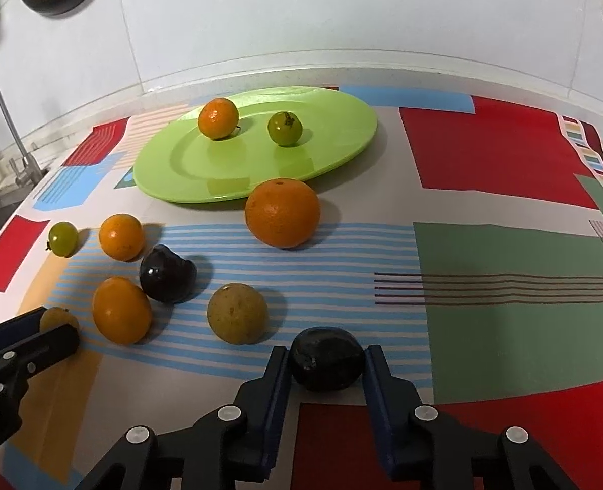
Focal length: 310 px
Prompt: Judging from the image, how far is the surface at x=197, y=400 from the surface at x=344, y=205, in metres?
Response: About 0.143 m, straight-line.

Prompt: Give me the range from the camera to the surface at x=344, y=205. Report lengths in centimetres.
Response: Close to 19.8 cm.

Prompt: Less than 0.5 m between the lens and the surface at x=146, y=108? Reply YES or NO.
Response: YES

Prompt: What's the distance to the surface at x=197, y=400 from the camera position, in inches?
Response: It's about 4.7 in away.

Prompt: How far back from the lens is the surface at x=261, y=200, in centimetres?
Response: Maybe 16.0 cm.

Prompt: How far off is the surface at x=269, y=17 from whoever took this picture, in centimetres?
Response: Its depth is about 28.9 cm.

